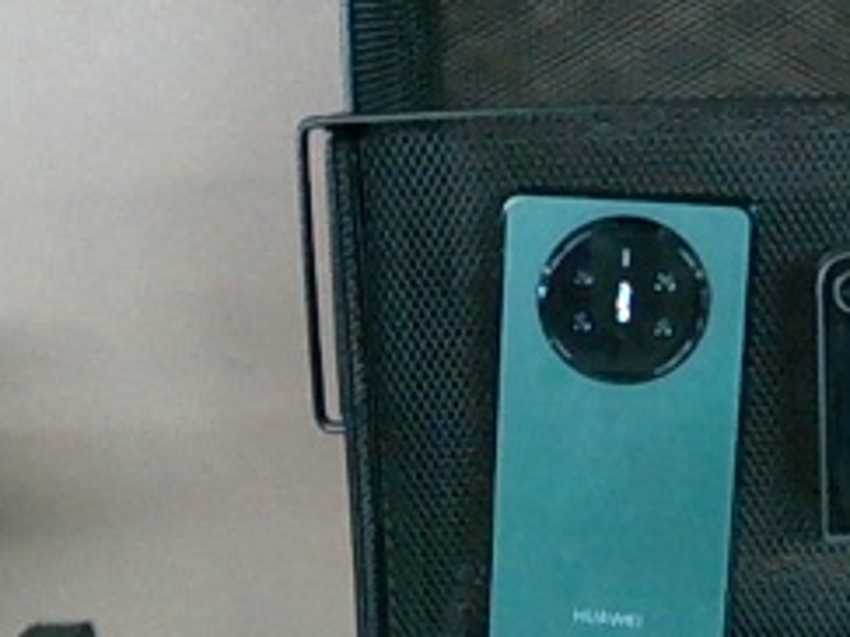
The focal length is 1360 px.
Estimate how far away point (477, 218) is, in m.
0.387
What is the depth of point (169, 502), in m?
0.532
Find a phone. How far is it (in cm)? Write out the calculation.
Position in the image: (627, 292)
Edge pixels: (497, 456), (731, 468)
Apparent size = sqrt((731 - 497)^2 + (468 - 456)^2) = 234 px
True size: about 6.6 cm
Distance from the camera = focal length * true size / apparent size = 1360 * 6.6 / 234 = 38.4 cm
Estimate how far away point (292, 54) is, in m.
0.510
